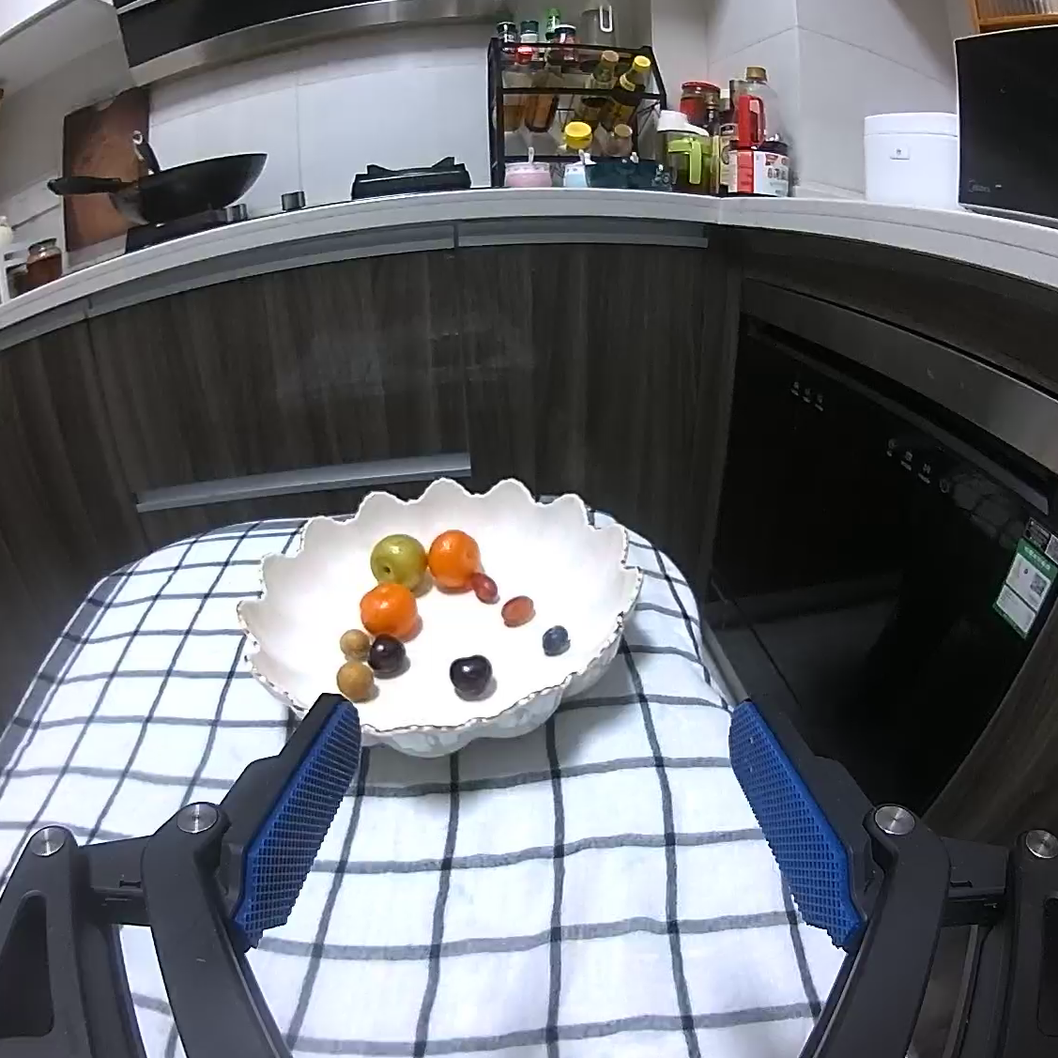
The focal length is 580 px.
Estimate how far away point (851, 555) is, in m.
0.578
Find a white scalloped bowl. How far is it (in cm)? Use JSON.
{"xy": [575, 542], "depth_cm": 45.9}
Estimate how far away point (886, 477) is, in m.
0.495
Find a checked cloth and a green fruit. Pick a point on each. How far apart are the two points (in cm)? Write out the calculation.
Checked cloth: pixel (500, 880), depth ~ 26.1 cm
Green fruit: pixel (397, 560), depth ~ 45.1 cm
Gap in the image plane ~ 18.4 cm
Depth gap = 45.1 - 26.1 = 19.0 cm
Total distance = sqrt(gap in the image plane**2 + depth gap**2) = sqrt(18.4**2 + 19.0**2) = 26.4 cm
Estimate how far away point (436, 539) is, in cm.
47.0
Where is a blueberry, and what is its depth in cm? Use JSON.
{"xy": [554, 640], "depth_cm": 39.8}
